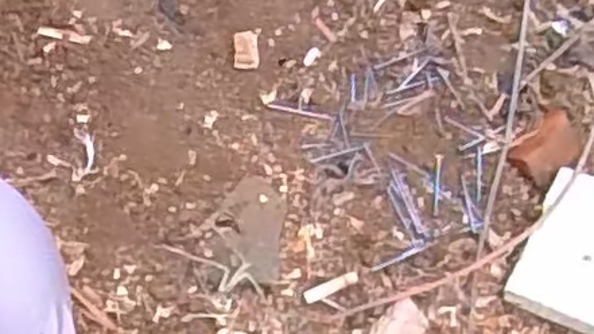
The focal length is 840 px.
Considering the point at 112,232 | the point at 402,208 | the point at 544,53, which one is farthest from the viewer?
the point at 544,53

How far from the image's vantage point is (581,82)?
581mm

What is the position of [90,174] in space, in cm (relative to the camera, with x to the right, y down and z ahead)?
(-12.1, 0.4, 48.6)

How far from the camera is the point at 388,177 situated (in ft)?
1.744

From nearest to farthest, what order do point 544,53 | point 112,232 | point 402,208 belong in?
point 112,232 < point 402,208 < point 544,53

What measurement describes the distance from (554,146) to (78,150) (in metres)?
0.295

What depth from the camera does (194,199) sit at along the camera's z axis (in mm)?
494

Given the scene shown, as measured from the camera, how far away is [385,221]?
0.522 m

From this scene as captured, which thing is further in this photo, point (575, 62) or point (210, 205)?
point (575, 62)

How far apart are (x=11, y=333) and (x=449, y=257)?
0.296 metres

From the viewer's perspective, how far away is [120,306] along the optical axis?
459mm

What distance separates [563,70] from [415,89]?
103mm

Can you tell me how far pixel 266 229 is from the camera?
1.621 ft

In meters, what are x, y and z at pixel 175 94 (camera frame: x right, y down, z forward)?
(-0.076, -0.045, 0.521)

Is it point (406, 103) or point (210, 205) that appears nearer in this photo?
point (210, 205)

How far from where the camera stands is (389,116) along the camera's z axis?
548 mm

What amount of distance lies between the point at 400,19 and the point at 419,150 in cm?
9.1

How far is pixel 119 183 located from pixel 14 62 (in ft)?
0.319

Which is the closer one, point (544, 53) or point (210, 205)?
point (210, 205)

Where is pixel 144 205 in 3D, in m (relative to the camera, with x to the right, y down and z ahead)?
(-0.089, 0.023, 0.489)

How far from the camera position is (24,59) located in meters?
0.498

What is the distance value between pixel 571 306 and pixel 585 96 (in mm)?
153

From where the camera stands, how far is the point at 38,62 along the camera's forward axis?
0.500 m
